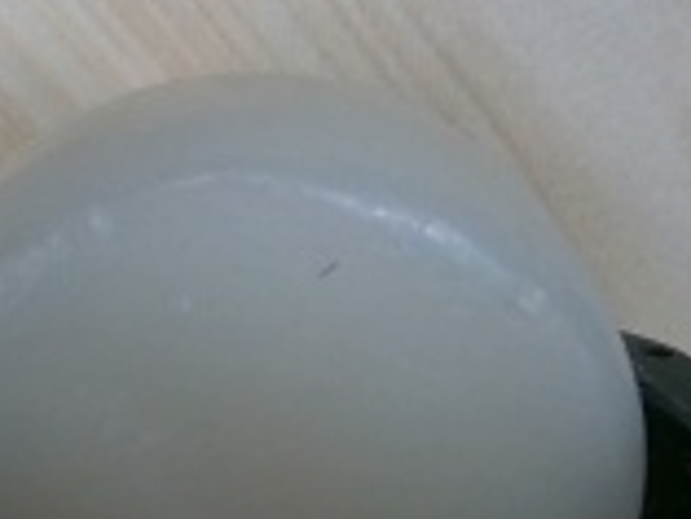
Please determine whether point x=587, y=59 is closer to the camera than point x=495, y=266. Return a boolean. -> false
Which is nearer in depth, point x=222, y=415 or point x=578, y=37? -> point x=222, y=415
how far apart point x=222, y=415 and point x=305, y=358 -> 0.3 in
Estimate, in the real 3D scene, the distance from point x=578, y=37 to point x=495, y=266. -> 3.1 in
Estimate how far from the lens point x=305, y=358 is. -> 2.8 in
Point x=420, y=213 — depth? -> 2.8 in
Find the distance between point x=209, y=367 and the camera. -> 2.7 in
